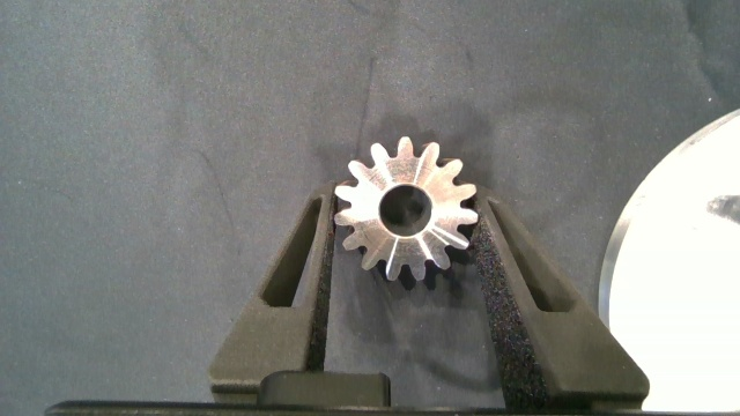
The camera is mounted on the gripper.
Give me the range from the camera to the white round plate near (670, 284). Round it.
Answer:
Around 12 cm.
